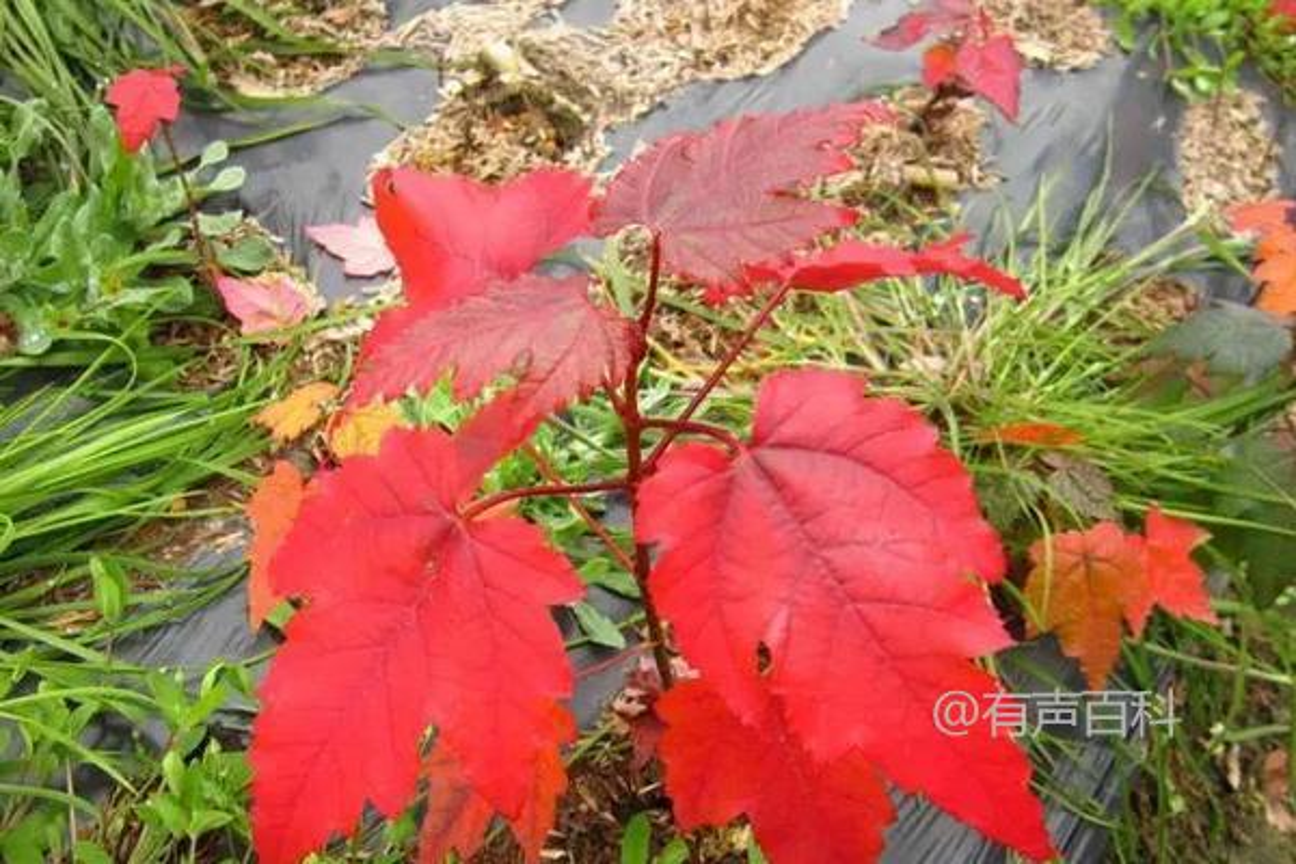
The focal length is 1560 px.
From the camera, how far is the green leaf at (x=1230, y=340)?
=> 60.9 cm.
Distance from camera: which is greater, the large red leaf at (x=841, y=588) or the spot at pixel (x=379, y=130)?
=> The spot at pixel (x=379, y=130).
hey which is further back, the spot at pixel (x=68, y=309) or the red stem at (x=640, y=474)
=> The spot at pixel (x=68, y=309).
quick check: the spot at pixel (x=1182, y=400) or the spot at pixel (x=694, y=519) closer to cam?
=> The spot at pixel (x=694, y=519).
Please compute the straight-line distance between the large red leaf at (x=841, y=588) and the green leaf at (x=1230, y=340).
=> 30.6 cm.
